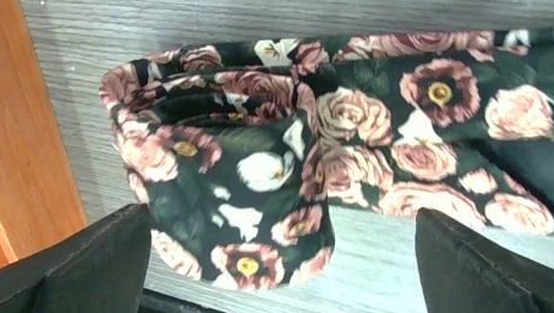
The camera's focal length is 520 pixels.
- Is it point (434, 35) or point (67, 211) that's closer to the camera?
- Point (434, 35).
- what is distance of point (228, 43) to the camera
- 189 mm.
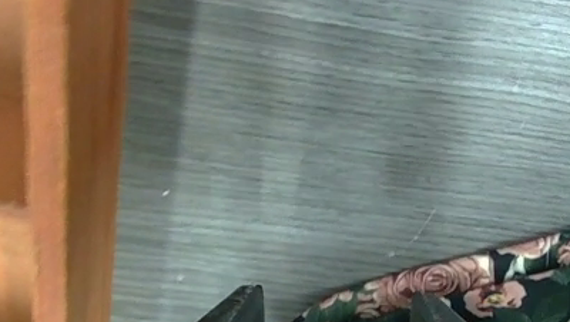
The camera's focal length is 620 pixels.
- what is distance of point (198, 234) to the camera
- 180 mm.
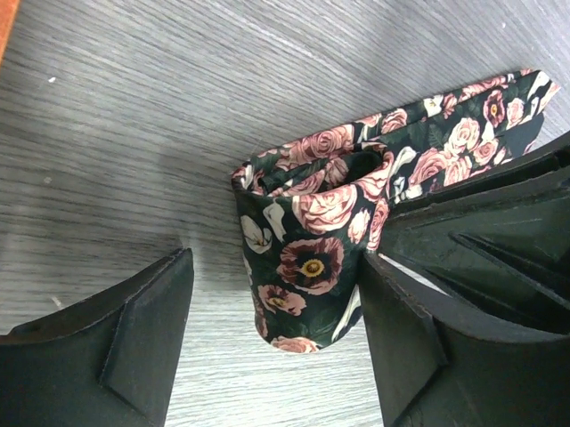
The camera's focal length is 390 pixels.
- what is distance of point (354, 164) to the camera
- 166 mm.
